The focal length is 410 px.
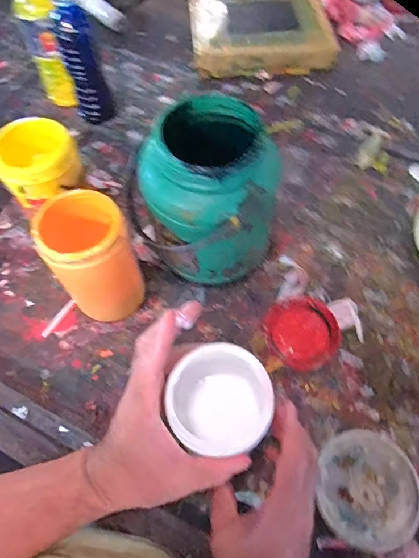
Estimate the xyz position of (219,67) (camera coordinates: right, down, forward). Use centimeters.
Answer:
(1.8, -38.6, 75.5)

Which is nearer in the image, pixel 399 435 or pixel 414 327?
pixel 399 435

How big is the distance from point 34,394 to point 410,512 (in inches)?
18.00

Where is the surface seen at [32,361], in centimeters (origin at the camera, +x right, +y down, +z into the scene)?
(-23.1, 10.8, 54.6)

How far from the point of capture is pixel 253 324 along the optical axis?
551mm

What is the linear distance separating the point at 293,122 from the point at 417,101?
23.5cm

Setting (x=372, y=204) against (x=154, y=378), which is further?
(x=372, y=204)

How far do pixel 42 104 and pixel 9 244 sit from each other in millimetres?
318

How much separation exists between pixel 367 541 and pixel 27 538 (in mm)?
332

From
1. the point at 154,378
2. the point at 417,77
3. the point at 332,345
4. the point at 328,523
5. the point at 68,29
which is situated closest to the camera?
the point at 154,378

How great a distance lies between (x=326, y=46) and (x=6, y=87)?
608 mm

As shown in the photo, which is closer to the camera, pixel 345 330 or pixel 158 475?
pixel 158 475

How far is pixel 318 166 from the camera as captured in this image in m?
0.676

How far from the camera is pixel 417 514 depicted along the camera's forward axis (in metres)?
0.435

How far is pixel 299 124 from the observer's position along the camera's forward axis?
0.718 meters

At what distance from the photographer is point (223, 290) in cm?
57.2

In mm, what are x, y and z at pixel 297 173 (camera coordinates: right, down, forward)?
(141, -170, 664)

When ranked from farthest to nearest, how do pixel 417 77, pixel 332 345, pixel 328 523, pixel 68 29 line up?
pixel 417 77
pixel 68 29
pixel 332 345
pixel 328 523

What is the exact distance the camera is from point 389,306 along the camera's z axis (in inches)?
22.08

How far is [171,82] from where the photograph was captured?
2.619 feet

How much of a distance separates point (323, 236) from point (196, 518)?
0.406 meters

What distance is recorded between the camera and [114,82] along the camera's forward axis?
0.759 metres

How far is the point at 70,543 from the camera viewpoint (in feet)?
1.276
